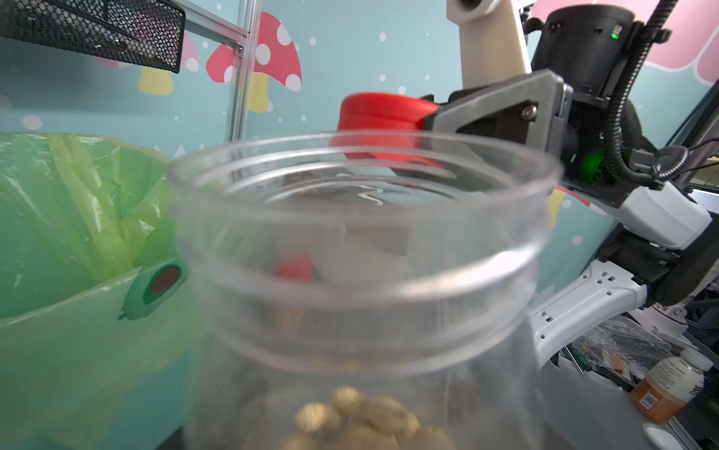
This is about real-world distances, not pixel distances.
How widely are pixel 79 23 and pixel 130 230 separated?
0.748 ft

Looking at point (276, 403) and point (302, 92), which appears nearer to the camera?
point (276, 403)

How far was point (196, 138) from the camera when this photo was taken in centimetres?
65.7

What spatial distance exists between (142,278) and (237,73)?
28.48 inches

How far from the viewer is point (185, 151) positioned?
0.641 metres

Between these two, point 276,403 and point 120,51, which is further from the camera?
point 120,51

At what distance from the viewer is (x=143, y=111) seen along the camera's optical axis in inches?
20.52

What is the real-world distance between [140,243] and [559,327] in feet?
1.809

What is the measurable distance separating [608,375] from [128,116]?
124.6cm

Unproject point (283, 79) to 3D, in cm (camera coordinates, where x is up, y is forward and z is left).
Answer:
(35.9, 69.4, 21.9)

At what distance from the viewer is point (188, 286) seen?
175 millimetres

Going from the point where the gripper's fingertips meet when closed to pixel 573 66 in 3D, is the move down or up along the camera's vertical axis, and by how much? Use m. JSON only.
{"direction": "up", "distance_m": 0.144}

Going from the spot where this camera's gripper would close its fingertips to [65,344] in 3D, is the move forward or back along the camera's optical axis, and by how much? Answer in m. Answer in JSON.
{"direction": "forward", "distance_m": 0.024}

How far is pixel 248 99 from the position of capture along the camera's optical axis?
0.734 m

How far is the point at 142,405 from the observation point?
0.612 ft

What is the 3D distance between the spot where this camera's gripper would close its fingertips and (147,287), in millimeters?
135

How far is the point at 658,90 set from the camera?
479 millimetres

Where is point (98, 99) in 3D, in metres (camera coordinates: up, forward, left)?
(0.200, 0.449, 0.475)

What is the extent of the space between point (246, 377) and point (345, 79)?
68.0 cm

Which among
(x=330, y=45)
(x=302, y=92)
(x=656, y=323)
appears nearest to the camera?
(x=330, y=45)

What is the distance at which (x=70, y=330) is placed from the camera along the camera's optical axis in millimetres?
118

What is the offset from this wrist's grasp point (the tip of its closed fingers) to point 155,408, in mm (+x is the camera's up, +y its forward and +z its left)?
(-96, 110, 170)

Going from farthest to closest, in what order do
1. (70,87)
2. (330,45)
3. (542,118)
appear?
(330,45) > (70,87) > (542,118)

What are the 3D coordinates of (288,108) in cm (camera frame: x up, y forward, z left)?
(29.1, 71.4, 21.1)

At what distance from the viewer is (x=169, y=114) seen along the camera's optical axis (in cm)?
57.4

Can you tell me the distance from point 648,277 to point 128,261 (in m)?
0.648
